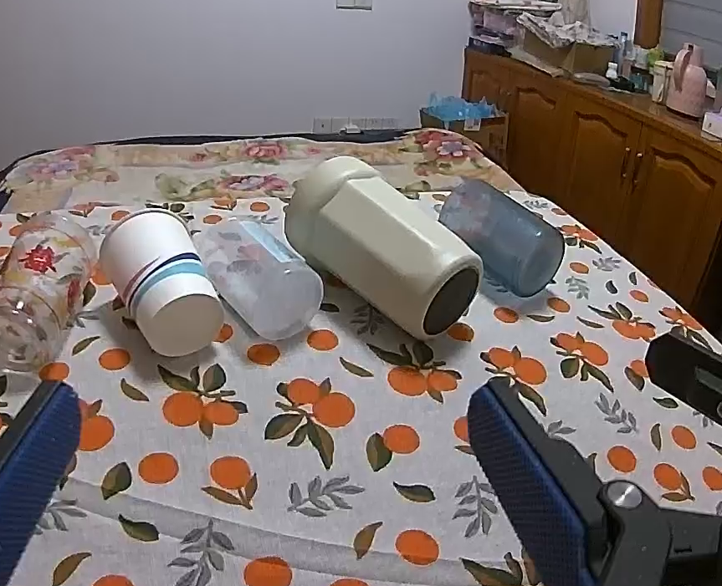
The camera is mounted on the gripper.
Operator: Could you work out the distance between the blue-grey cup at (503, 236) and the wooden sideboard at (656, 181)?
Robot: 134.0 centimetres
Operator: Which is the more faraway one, the orange-print cloth at (248, 491) or point (697, 218)?
Robot: Point (697, 218)
Operator: Taking depth into account, what's the distance between the big cream tumbler at (381, 244) and the orange-print cloth at (248, 491)?
Robot: 17.6 centimetres
Operator: Camera-to-point (668, 257) range?
Robot: 141.1 centimetres
Operator: Which is the closer of the two, the wooden sideboard at (656, 181) or the big cream tumbler at (381, 244)?
Robot: The big cream tumbler
